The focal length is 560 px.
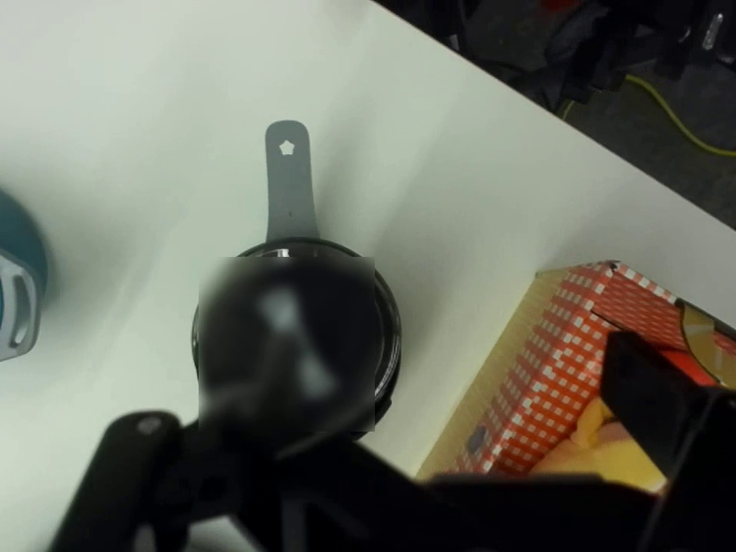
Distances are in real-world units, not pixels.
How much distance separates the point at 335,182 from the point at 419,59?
9.5 cm

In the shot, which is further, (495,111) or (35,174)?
(495,111)

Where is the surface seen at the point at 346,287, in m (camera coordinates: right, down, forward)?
(-0.012, 0.006, 0.300)

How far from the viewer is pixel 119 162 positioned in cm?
34.4

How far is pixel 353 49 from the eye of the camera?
35.5 centimetres

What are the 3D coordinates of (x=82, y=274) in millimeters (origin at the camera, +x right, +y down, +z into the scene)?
(-184, -1, 354)

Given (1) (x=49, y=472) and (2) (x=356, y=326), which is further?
(1) (x=49, y=472)

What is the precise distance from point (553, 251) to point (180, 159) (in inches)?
10.39

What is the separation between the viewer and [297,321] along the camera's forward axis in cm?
28.9

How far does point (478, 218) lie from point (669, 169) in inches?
44.66

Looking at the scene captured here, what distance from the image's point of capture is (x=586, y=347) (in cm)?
41.7

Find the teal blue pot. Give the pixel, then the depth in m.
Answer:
[20,229], 0.323 m

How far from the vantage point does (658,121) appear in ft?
4.255

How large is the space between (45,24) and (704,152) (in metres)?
1.398

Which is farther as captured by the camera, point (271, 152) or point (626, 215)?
point (626, 215)

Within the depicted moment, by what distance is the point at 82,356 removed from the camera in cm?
36.5

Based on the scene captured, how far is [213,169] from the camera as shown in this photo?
35.6cm

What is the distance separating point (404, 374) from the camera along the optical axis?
1.343 ft
